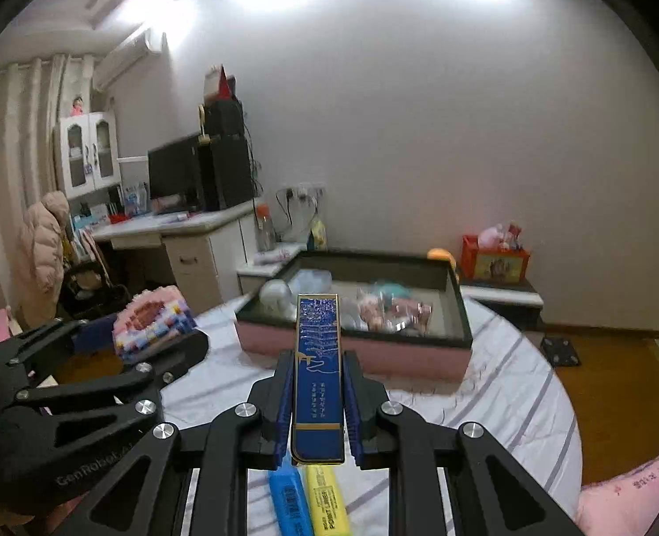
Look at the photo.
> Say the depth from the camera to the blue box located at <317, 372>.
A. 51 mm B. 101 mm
B. 101 mm
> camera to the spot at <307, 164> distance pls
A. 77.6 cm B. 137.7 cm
B. 137.7 cm
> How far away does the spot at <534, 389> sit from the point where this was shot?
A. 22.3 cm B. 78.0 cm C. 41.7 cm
A. 22.3 cm
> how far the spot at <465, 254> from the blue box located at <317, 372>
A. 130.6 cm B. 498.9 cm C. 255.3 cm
A. 130.6 cm
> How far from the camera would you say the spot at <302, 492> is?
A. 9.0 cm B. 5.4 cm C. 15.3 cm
C. 15.3 cm
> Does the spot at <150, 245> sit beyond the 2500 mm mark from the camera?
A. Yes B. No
B. No
